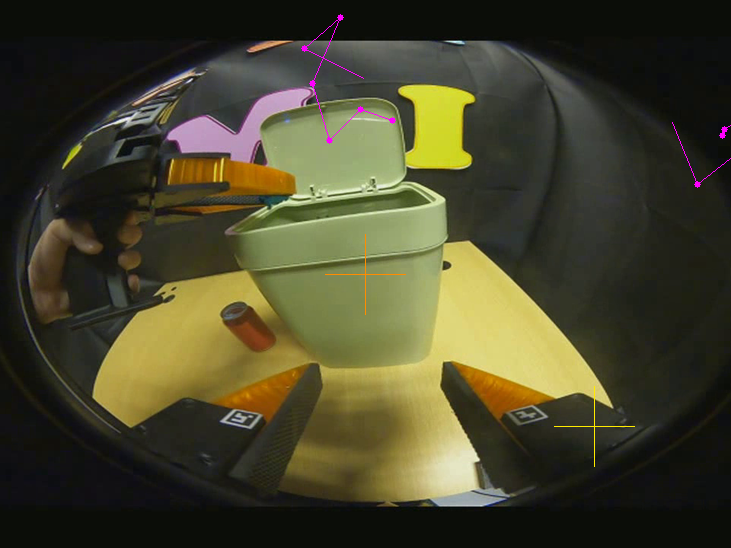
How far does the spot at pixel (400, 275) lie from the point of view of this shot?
about 190 millimetres
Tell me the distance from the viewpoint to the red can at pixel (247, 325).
about 340 millimetres
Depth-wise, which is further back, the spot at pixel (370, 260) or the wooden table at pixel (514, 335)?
the wooden table at pixel (514, 335)
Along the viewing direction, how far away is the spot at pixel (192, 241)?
about 559 millimetres
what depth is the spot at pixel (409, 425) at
about 224 millimetres
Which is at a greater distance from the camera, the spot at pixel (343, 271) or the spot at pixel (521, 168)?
the spot at pixel (521, 168)
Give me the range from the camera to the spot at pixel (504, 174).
about 455 millimetres
